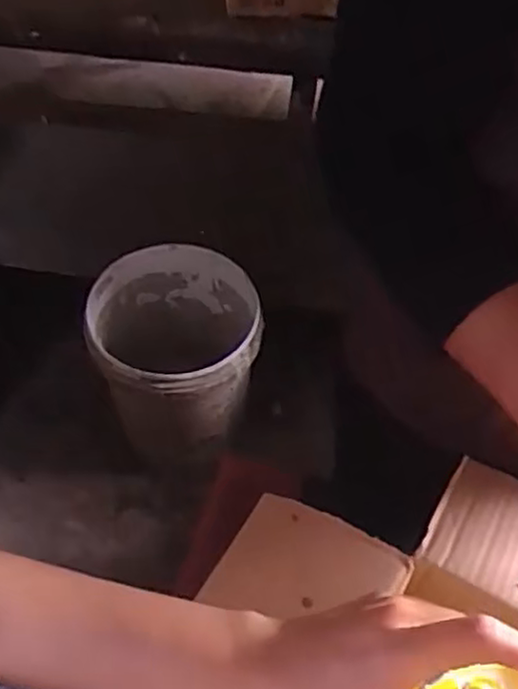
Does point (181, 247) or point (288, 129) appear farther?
point (181, 247)

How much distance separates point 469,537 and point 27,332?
3.369 ft

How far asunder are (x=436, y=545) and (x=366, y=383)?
88.8 centimetres

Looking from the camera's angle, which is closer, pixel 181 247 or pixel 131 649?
pixel 131 649

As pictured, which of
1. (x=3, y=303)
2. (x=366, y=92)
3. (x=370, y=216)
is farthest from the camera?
(x=3, y=303)

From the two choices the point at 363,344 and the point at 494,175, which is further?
the point at 363,344

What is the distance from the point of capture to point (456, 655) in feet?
0.832

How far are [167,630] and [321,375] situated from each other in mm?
1088

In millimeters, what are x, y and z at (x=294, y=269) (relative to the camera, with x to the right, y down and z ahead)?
(62, -131, 1267)

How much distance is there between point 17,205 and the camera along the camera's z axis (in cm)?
123.5

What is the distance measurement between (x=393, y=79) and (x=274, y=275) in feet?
1.499

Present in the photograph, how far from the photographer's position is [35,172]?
3.882 ft

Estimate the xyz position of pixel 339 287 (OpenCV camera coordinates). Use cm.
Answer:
(14.3, -9.9, 127.2)

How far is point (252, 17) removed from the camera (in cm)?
95.3

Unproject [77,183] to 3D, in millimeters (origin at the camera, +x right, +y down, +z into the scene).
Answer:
(-305, -268, 1178)

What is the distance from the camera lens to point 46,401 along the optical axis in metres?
1.334

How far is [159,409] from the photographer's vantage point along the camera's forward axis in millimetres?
1322

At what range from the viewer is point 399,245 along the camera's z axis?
3.838ft

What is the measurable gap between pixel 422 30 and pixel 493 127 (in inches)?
7.17

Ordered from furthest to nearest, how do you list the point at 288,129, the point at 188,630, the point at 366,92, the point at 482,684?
the point at 288,129
the point at 366,92
the point at 188,630
the point at 482,684

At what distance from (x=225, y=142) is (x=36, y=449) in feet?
2.347

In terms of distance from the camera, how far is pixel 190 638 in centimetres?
31.5

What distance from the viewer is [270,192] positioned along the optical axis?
112.9 cm
